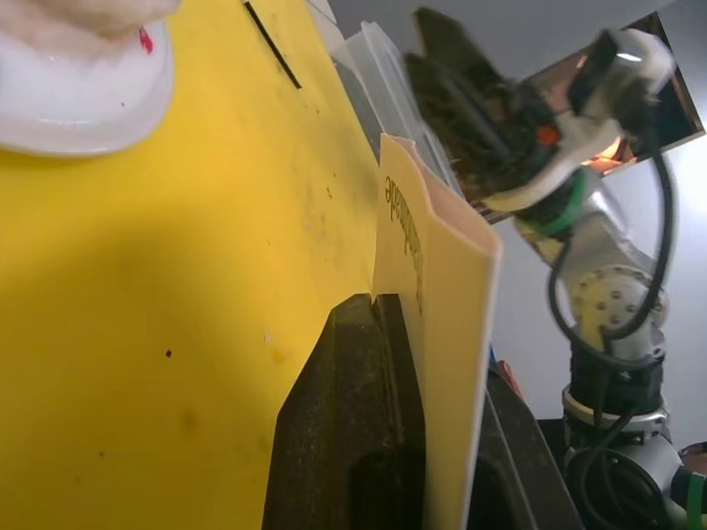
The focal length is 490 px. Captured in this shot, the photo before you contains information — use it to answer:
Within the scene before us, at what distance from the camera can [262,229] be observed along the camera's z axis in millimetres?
180

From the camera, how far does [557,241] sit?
0.997 feet

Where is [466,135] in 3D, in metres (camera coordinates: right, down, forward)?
(0.062, -0.070, 0.265)

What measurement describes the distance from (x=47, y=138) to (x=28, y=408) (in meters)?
0.052

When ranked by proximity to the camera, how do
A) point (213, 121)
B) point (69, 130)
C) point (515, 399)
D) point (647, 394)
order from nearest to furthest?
point (515, 399), point (69, 130), point (213, 121), point (647, 394)

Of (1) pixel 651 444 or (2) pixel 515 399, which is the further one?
(1) pixel 651 444

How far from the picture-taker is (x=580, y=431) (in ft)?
1.072

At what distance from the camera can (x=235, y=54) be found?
0.723ft

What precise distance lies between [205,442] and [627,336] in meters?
0.270

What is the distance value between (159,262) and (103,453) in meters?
0.049

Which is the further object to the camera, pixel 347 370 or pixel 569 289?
pixel 569 289

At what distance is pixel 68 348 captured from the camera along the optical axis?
89 millimetres

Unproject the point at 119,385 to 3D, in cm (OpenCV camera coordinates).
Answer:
(-4.7, 2.4, 9.6)

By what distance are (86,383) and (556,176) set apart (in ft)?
0.829

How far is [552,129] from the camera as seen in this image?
10.35 inches

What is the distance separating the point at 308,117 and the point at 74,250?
0.651 ft

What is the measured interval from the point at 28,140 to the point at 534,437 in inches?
3.93

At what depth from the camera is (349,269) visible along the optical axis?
246 millimetres

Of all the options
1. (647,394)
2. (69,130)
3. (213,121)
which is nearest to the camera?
(69,130)

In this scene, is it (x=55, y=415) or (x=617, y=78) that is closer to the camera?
(x=55, y=415)

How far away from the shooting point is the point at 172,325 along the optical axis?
11.6 centimetres

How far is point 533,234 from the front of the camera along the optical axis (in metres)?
0.303

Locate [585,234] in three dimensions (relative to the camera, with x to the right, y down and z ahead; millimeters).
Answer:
(141, -19, 295)
